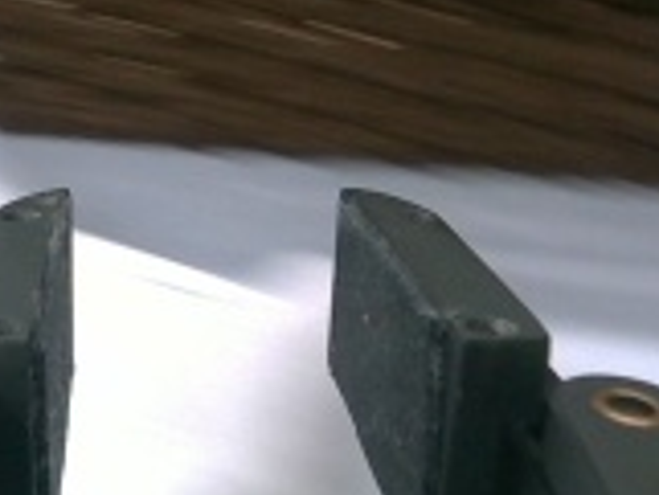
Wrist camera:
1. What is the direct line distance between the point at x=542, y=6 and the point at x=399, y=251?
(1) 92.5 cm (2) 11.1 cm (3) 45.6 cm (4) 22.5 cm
(2) 11.1 cm
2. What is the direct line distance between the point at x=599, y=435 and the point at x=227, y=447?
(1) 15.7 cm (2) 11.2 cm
(2) 11.2 cm
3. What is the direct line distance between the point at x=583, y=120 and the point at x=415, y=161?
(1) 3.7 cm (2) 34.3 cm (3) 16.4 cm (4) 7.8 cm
(1) 3.7 cm
